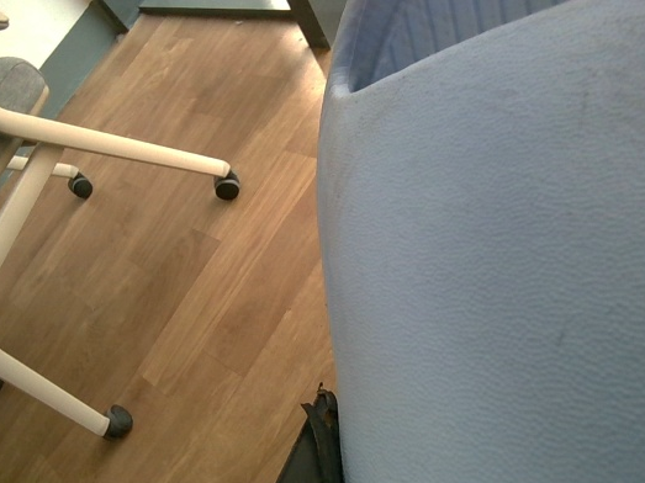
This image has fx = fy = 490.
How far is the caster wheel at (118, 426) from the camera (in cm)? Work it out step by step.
Real size ~ 4.7 cm
Edge pixels: (117, 437), (120, 407)
Size in the image = sqrt((120 - 117)**2 + (437 - 407)**2) = 30 px
Depth = focal length * real size / size in the image = 490 * 4.7 / 30 = 76.8 cm
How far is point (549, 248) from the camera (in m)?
0.060
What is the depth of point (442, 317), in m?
0.064
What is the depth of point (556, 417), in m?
0.060
